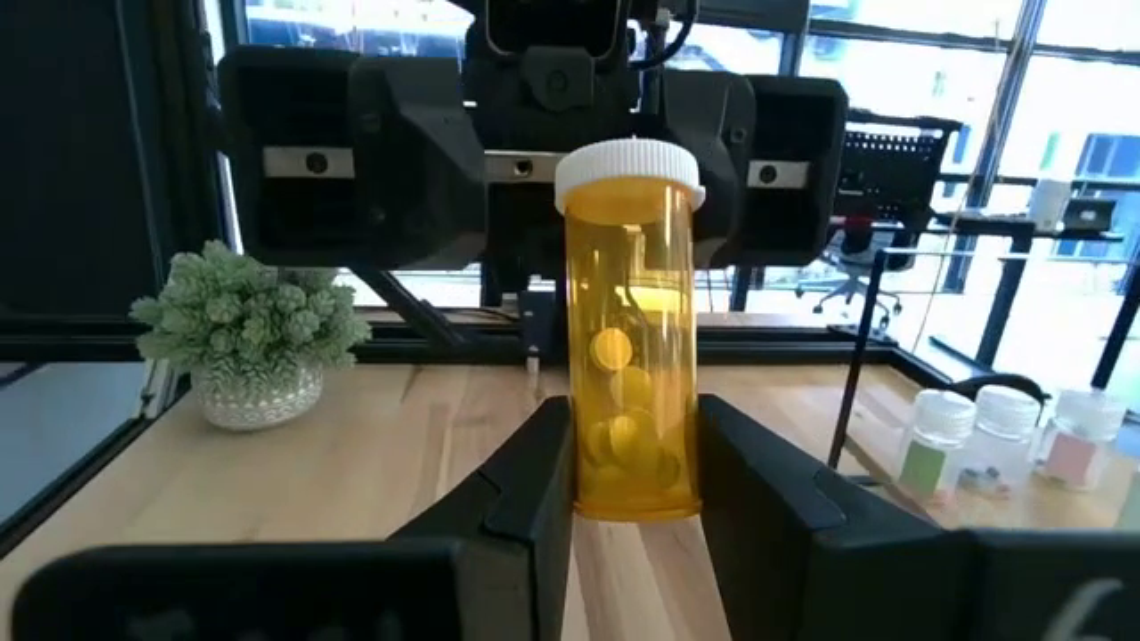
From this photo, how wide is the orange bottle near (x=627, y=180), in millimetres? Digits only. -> 22
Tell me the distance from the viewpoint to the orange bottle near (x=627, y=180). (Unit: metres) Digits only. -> 0.101
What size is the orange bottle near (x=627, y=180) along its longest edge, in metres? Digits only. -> 0.064
